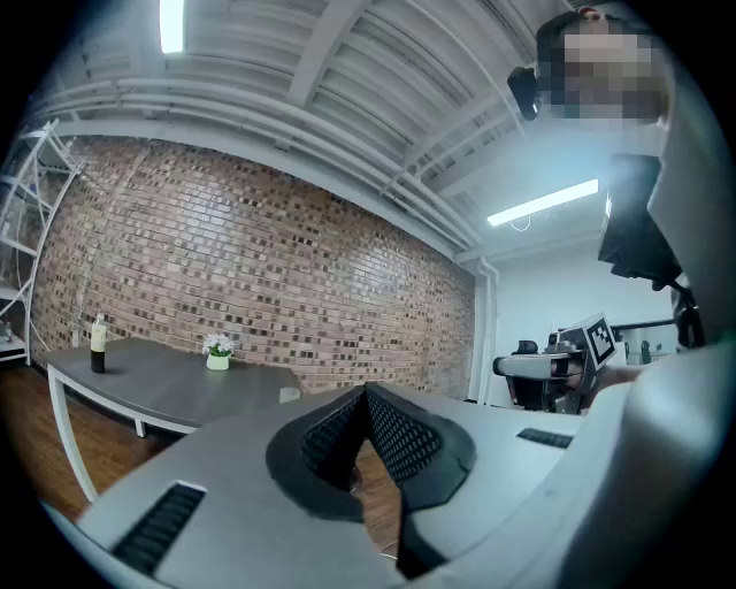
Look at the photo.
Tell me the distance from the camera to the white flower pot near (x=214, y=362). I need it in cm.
That's 74.6 centimeters.
